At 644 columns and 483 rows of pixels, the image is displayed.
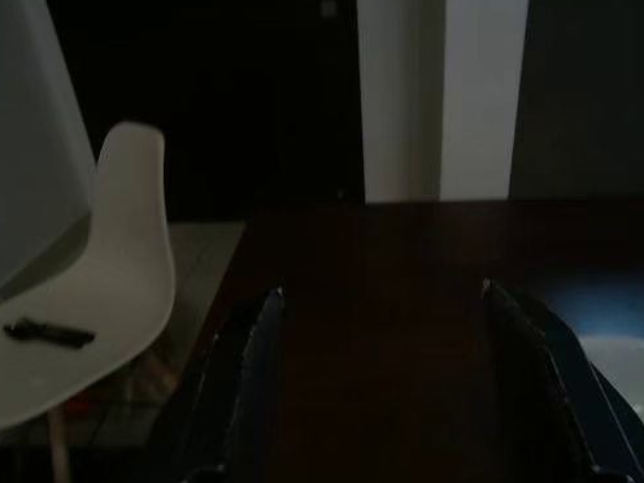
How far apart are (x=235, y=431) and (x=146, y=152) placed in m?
0.954

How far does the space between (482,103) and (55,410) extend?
948mm

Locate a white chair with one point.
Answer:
(77,300)

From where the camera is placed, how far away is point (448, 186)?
1.040m

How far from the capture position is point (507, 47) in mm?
899

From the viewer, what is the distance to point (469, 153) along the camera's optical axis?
3.288 ft

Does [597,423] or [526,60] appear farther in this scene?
[526,60]

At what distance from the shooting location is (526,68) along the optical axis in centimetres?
91.4

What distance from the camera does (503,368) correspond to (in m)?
0.092

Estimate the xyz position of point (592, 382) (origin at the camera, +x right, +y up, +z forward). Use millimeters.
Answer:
(38, -20, 72)

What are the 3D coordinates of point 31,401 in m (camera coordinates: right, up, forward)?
(-0.464, -0.257, 0.862)

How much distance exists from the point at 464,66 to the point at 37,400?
35.90 inches

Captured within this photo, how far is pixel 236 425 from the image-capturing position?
7.2 cm

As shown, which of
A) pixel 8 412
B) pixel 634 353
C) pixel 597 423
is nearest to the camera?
pixel 597 423

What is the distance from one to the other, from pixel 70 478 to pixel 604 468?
3.793 ft

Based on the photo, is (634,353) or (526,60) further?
(526,60)

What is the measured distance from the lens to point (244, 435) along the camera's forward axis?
75mm

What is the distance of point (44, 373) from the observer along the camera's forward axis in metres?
0.909
